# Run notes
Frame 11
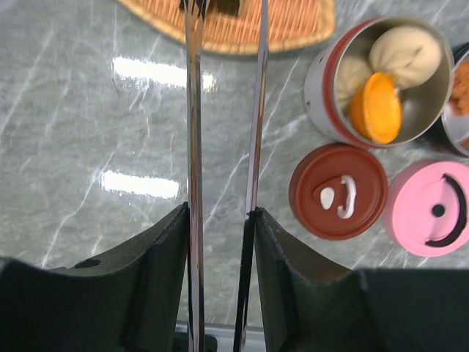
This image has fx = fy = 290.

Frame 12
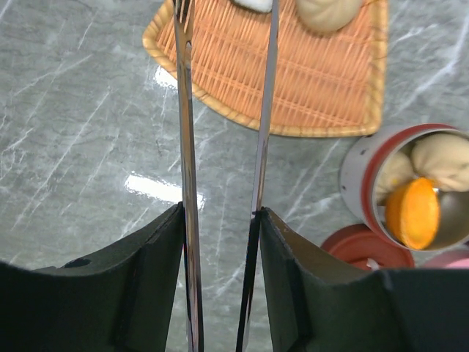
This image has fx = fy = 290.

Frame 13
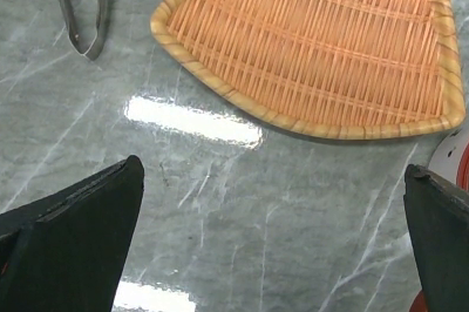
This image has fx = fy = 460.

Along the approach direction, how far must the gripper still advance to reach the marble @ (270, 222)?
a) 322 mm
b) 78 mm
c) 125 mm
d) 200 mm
b
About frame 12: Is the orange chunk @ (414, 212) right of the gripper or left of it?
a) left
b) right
b
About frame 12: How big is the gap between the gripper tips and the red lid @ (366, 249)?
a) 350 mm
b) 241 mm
b
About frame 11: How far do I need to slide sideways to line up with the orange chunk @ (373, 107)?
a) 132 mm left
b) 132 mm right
b
